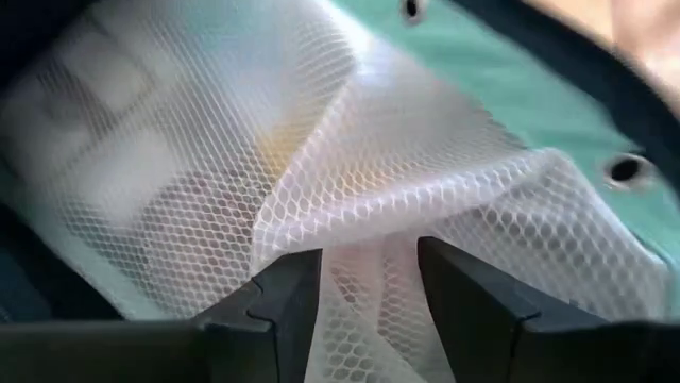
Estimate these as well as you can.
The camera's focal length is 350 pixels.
Which of point (508,325) and point (108,333) is at the front, depth-wise?
That would be point (108,333).
please estimate depth for point (580,368)
Measure in centimetres. Roughly is fine.
It's 5 centimeters away.
What's the camera's distance to point (443,260) in centimetres? Roughly is fine.
Approximately 9 centimeters.
What's the camera depth reading for point (480,265) in centimetres? Roughly is fine.
That's 8 centimeters.
